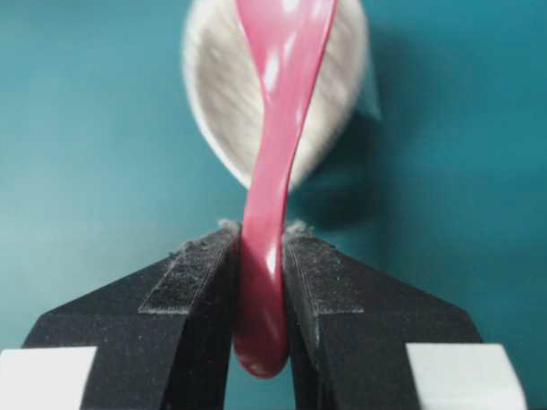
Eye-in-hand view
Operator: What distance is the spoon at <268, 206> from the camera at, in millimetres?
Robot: Seen from the camera, the spoon at <268, 206> lies at a depth of 156 millimetres.
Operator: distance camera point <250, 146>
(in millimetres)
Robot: In this image, the depth of point <250, 146> is roughly 189 millimetres.
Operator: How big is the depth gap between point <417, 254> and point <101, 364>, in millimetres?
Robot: Relative to the camera, point <417, 254> is deeper than point <101, 364> by 113 millimetres.
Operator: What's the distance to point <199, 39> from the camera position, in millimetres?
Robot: The distance from the camera to point <199, 39> is 207 millimetres.
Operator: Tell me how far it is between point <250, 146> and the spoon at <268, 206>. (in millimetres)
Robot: In the real scene, point <250, 146> and the spoon at <268, 206> are separated by 39 millimetres, point to point.
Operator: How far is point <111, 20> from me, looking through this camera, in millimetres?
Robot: Point <111, 20> sits 245 millimetres from the camera.
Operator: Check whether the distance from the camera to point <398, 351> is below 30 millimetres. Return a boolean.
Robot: False
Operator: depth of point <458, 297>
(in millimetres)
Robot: The depth of point <458, 297> is 181 millimetres.
